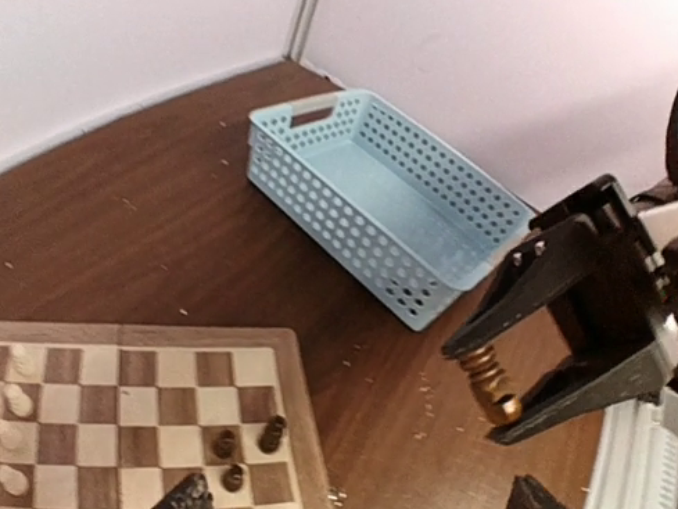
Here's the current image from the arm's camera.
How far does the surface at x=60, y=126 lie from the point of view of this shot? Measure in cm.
Roughly 51.3 centimetres.
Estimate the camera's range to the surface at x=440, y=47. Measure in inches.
It's about 28.3 inches away.
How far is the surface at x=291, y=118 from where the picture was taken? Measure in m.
Estimated at 0.538 metres.
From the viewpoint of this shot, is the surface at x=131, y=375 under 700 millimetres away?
Yes.
